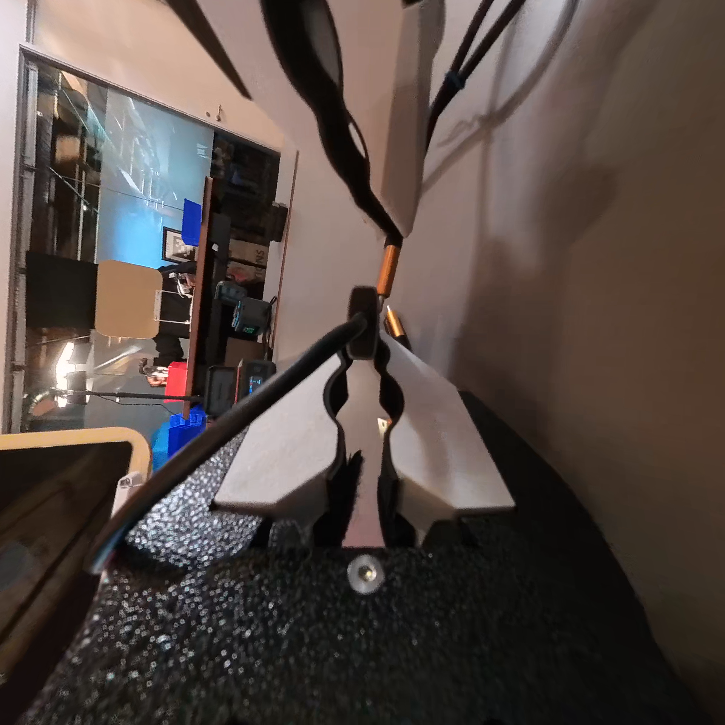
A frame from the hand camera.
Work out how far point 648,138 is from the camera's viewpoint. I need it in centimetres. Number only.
8.1
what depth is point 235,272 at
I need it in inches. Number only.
139.8
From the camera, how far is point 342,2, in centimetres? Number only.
7.2
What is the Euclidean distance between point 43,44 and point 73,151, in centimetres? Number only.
81.3
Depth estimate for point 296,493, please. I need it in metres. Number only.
0.066
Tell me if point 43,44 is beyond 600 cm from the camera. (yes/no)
No.
